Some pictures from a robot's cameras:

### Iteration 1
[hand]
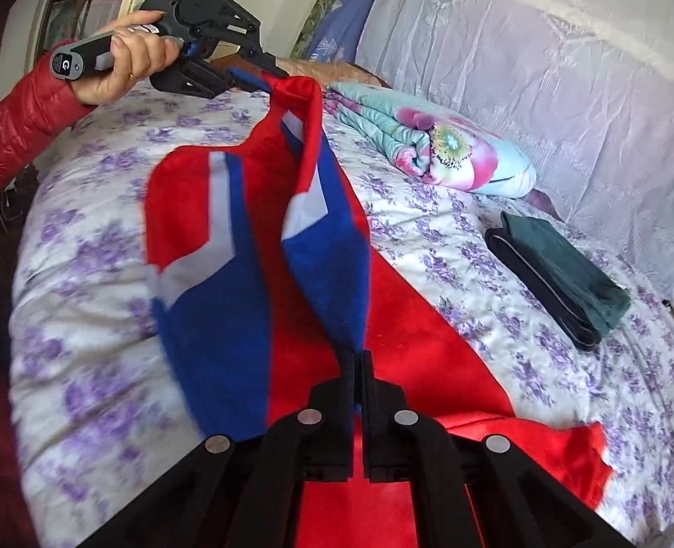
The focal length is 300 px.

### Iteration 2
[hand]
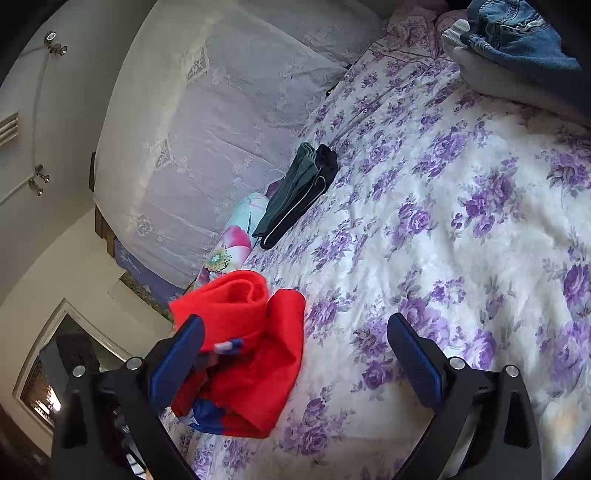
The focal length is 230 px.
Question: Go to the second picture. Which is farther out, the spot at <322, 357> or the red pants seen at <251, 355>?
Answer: The red pants seen at <251, 355>

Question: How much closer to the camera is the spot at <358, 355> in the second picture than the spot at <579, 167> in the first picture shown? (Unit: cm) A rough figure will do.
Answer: 39 centimetres

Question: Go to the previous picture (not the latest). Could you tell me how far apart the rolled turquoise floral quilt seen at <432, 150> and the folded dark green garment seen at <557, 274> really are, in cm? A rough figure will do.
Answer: ~28 centimetres

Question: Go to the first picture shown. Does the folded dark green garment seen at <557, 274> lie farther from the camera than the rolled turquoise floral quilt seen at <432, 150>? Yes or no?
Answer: No

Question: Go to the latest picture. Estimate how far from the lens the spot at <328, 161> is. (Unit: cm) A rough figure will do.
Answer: ~50 centimetres

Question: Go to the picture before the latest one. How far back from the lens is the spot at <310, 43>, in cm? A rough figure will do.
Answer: ~127 centimetres

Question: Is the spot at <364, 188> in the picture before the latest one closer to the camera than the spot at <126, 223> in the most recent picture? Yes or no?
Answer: Yes

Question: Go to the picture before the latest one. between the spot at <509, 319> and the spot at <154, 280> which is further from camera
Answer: The spot at <509, 319>

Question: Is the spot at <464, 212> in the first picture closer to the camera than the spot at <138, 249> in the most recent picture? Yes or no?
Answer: Yes

